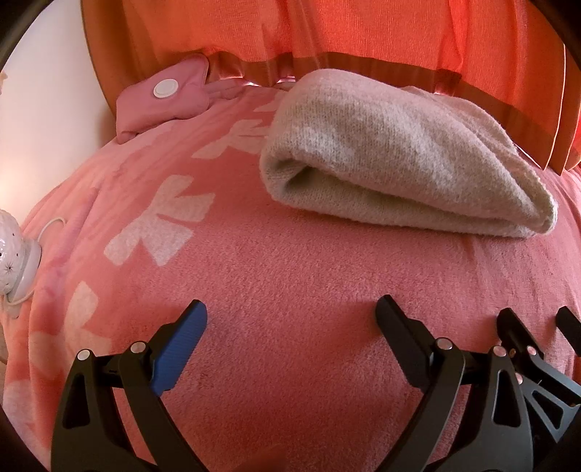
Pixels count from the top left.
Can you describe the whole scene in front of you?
A pink cloth with a pale flower pattern covers the surface in front of me, with a folded cream fabric item lying towards the back. Orange-red fabric hangs behind it, and a pink item with a white spot sits at the back left. A white object with a thin cord is at the left edge, and black gripper parts show along the bottom.
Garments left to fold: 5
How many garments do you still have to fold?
5 garments
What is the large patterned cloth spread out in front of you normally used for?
It is normally used to cover a bed or similar surface.
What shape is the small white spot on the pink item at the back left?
It is round, like a disc.
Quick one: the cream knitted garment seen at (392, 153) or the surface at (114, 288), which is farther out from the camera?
The surface at (114, 288) is deeper.
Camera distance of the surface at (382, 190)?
Maybe 5.1 inches.
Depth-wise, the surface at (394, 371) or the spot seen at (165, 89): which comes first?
The surface at (394, 371) is nearer.
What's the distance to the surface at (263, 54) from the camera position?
I'd say 12.8 inches.
